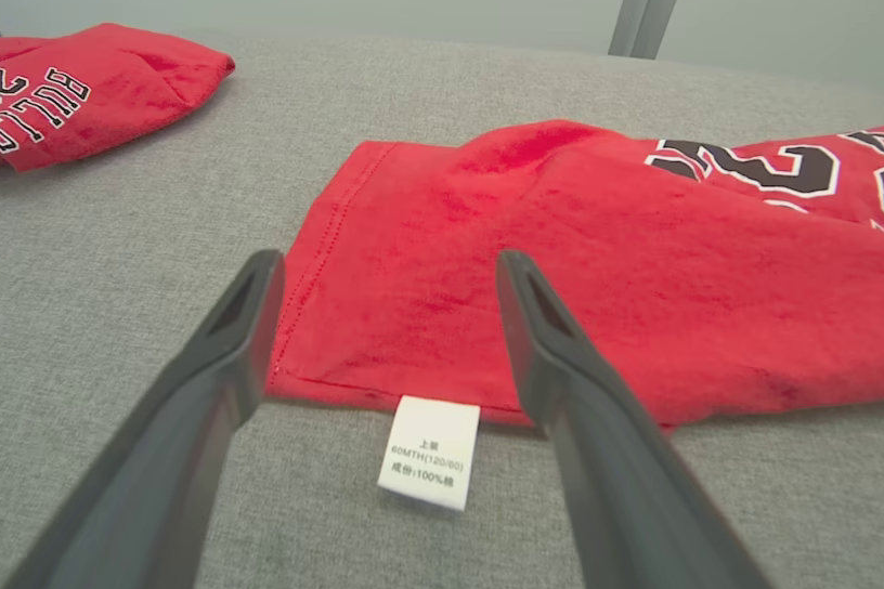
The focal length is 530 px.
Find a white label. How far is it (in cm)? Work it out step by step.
Location: (429, 452)
Edge pixels: (420, 500), (437, 401)
Apparent size = √((437 − 420)² + (500 − 401)²) = 100 px
Actual size ≈ 3.0 cm
Distance = focal length × actual size / apparent size = 530 × 3.0 / 100 = 15.9 cm
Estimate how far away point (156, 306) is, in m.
0.21
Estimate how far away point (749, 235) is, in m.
0.18
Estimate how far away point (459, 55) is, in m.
0.41
